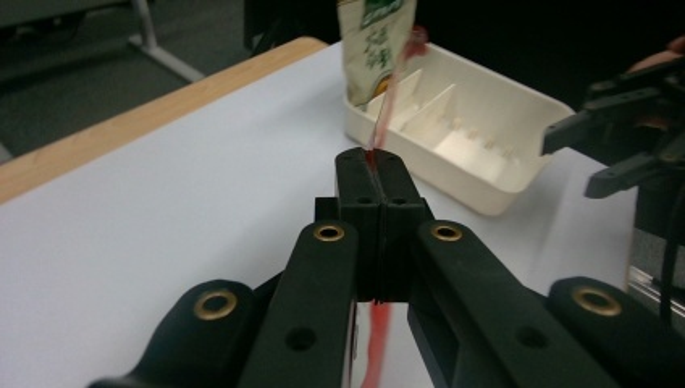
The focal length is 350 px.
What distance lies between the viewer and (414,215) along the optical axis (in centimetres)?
8.4

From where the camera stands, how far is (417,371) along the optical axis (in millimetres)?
267

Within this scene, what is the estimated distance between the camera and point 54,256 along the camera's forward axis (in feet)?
0.926

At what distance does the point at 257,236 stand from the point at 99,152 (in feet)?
0.693

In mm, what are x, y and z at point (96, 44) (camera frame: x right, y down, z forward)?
(-1186, -722, 1681)

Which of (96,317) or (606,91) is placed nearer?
(96,317)

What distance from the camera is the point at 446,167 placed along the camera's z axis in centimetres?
36.8

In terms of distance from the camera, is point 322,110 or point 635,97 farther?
point 322,110

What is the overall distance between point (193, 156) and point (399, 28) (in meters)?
0.284

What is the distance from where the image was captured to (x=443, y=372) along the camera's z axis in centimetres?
6.8

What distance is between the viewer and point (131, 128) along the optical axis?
41.6 cm

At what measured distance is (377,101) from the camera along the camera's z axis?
401 mm

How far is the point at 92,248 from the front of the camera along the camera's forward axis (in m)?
0.292

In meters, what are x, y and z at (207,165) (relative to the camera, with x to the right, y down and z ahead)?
(-0.143, -0.030, 0.376)

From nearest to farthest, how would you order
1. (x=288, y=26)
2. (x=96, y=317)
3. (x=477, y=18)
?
(x=96, y=317)
(x=477, y=18)
(x=288, y=26)

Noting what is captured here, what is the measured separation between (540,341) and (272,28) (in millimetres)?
1473
